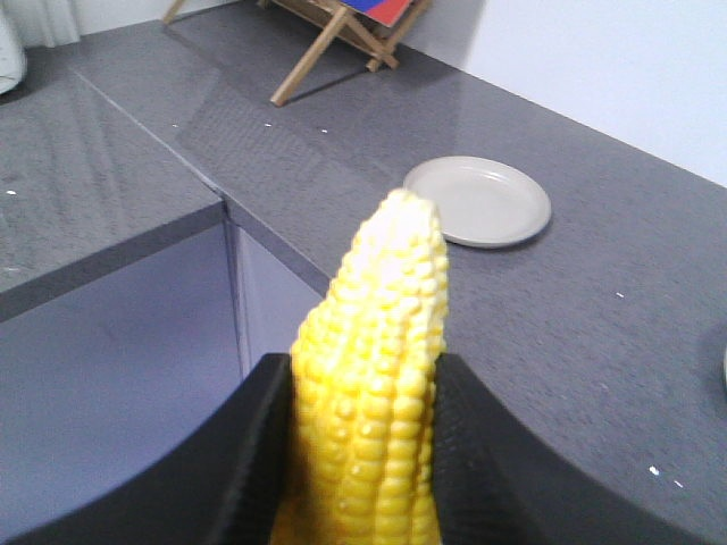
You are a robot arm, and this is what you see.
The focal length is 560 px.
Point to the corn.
(381, 295)

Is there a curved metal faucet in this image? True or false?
False

